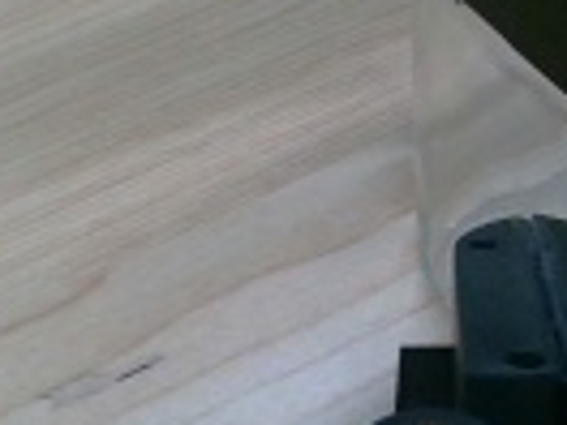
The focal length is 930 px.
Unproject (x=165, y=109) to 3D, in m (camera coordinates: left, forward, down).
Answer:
(0.023, 0.197, -0.021)

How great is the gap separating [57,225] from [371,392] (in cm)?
6.8

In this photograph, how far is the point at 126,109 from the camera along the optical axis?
0.649 ft

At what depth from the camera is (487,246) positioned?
0.354 ft

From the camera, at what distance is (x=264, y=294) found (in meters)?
0.163

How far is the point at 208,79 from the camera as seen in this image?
0.201 meters

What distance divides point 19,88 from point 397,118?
0.079 metres

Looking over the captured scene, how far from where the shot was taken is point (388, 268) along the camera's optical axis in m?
0.163

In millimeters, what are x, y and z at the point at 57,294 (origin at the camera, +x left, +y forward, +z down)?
(38, 168, 14)

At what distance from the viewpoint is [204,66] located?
20.4 cm

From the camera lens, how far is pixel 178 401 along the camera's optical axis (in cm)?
15.1

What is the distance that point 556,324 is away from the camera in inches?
3.30

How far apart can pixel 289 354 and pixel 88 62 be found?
88 millimetres

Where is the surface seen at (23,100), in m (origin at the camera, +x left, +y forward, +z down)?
(0.052, 0.202, -0.023)

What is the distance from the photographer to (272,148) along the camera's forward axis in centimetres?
18.6

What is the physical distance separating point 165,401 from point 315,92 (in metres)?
0.075

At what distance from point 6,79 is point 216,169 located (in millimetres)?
54
